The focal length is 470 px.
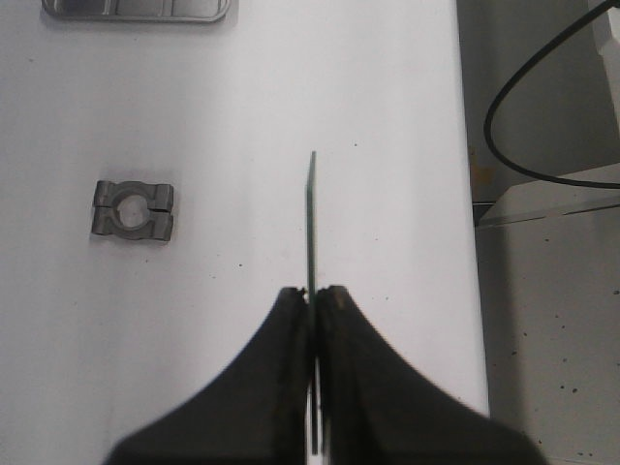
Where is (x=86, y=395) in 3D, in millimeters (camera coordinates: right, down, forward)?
(-144, 119, 309)

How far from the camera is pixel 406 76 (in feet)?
1.204

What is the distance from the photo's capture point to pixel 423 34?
1.232 feet

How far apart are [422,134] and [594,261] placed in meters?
0.402

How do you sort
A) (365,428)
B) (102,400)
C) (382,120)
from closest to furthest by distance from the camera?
1. (365,428)
2. (102,400)
3. (382,120)

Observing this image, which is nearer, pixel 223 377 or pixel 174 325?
pixel 223 377

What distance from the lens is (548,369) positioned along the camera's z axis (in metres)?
0.659

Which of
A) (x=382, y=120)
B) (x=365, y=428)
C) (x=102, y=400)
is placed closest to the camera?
(x=365, y=428)

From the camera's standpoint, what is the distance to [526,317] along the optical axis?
0.712 m

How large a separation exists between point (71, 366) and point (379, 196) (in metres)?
0.237

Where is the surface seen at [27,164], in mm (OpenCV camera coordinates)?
(-204, -34, 345)

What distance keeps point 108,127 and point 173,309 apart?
0.144 meters

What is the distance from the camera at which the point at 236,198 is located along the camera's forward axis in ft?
1.122

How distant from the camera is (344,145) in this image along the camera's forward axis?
0.352 metres

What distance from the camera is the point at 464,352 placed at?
0.318 meters

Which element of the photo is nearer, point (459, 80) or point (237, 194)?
point (237, 194)

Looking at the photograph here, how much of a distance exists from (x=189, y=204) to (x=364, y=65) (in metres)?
0.171

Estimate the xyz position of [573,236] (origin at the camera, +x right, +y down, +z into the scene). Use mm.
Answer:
(357, 35, 650)

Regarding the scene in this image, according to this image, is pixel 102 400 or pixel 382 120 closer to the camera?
pixel 102 400

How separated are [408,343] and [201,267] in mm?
150

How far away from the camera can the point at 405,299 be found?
1.069ft

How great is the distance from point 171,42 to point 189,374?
0.247 m

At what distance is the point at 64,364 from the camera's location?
31.3 centimetres
